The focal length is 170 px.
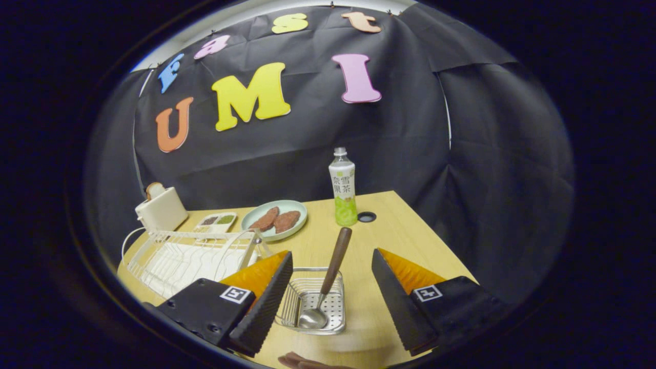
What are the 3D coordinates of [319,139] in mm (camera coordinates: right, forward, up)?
(-49, 592, 211)

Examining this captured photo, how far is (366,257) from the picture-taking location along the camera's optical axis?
282 millimetres

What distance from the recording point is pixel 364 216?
0.42 meters

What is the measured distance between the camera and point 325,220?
0.45 meters

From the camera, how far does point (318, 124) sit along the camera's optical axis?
57.0 cm

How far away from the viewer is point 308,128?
574 mm

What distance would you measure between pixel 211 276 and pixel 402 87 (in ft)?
3.04

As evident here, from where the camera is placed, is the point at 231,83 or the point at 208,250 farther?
the point at 231,83

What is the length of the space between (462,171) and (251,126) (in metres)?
0.90

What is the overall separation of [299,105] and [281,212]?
17.59 inches

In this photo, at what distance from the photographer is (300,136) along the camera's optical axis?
1.913 feet

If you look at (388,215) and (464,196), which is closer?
(388,215)

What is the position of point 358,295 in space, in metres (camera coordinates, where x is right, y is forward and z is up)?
(0.040, 0.202, -0.190)

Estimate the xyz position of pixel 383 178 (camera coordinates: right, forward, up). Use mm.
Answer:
(209, 656, 51)

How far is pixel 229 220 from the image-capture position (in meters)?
0.46

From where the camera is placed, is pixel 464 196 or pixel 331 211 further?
pixel 464 196

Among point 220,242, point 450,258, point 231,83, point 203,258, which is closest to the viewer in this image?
point 450,258

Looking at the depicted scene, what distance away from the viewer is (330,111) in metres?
0.55

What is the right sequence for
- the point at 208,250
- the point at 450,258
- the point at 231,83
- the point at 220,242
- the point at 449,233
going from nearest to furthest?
the point at 450,258
the point at 208,250
the point at 220,242
the point at 231,83
the point at 449,233

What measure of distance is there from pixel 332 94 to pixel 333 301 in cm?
69.0

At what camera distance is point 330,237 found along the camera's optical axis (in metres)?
0.37

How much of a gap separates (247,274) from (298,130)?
0.58m

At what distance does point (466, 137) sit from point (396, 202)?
46.9cm
